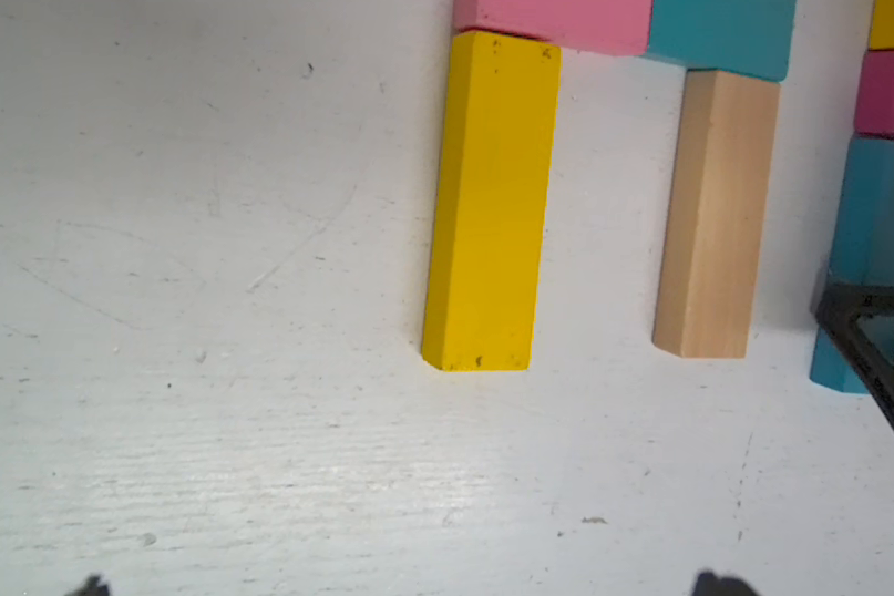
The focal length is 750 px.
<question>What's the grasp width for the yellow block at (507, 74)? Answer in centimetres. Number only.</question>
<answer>3.1</answer>
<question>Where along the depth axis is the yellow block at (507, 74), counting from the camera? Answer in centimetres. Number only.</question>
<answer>20.6</answer>
